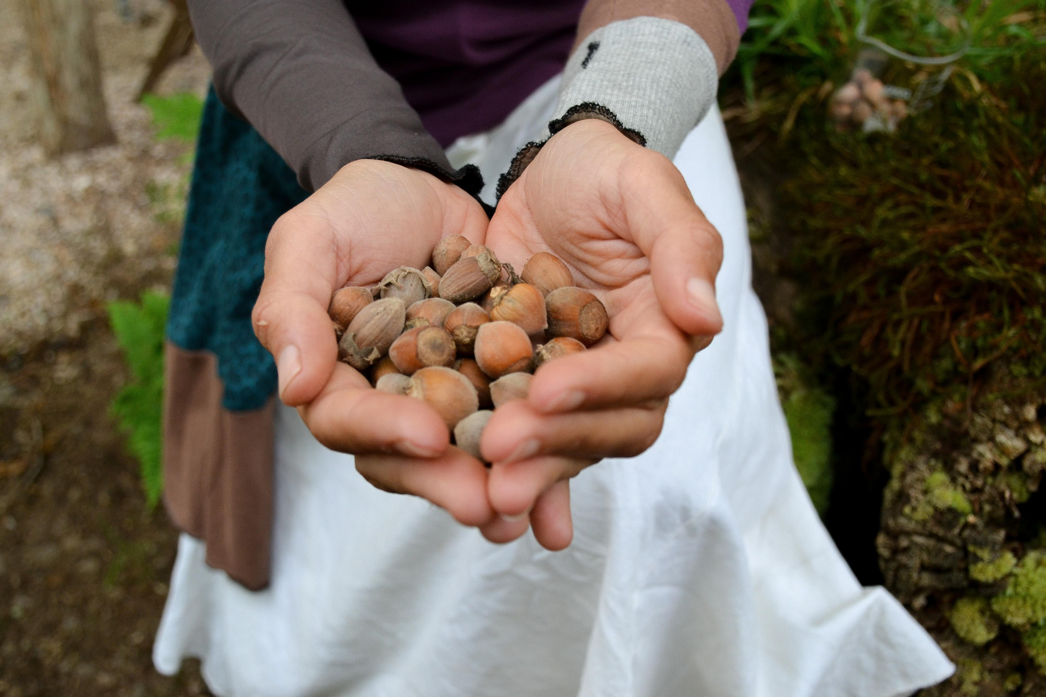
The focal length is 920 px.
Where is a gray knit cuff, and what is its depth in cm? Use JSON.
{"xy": [633, 86], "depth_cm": 30.5}
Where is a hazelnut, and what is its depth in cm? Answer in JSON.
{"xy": [444, 392], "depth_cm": 25.4}
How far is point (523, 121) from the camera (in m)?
0.393
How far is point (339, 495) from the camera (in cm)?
39.7
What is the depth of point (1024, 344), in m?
0.387
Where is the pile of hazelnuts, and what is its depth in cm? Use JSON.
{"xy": [464, 331], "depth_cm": 28.0}
